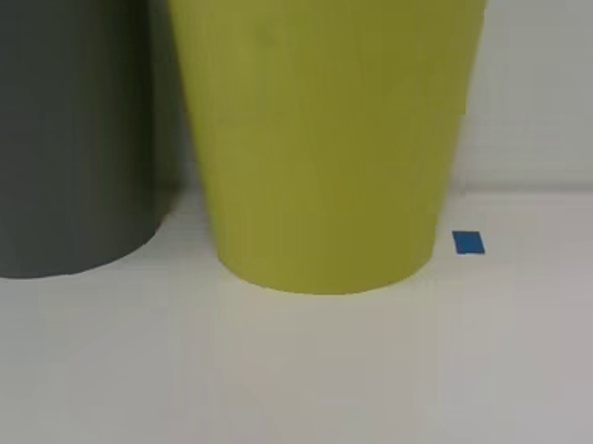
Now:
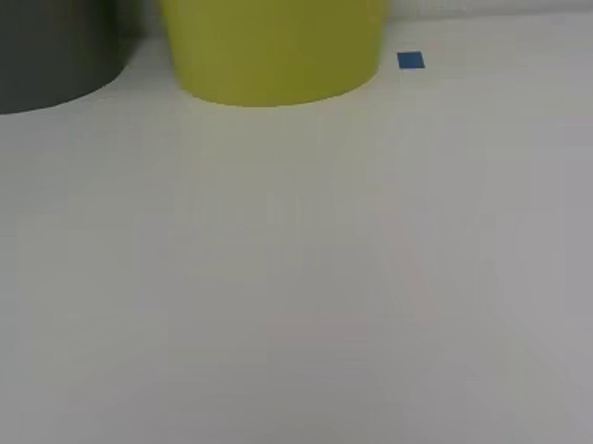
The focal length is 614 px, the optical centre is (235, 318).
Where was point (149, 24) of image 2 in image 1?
[191, 177]
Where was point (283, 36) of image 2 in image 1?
[332, 227]
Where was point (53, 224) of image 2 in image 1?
[59, 443]
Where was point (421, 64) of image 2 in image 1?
[480, 248]
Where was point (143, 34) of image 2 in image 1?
[184, 187]
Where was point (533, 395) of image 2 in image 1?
out of view
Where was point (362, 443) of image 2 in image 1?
out of view
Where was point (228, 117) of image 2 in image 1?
[267, 304]
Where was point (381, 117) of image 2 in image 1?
[437, 319]
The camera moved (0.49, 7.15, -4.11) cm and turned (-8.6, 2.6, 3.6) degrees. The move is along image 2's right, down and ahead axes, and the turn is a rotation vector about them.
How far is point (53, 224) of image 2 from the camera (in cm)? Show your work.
Match in image 1: (59, 443)
Lens distortion: small
Without the rotation = (59, 443) rotated by (8.6, -2.6, -3.6) degrees = (38, 362)
Disparity in y = 362 - 224 = 138 px
Pixels from centre = 362 - 318 = 44 px
Depth = (focal length * move down - pixels from centre * move ahead) / disparity = (614 * 7.15 - 44 * (-4.11)) / 138 = (4390.1 - (-180.84)) / 138 = 4570.94 / 138 = 33.1 cm
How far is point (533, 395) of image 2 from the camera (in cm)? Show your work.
Match in image 1: out of view, so can't triangulate
Depth ≈ 21.2 cm
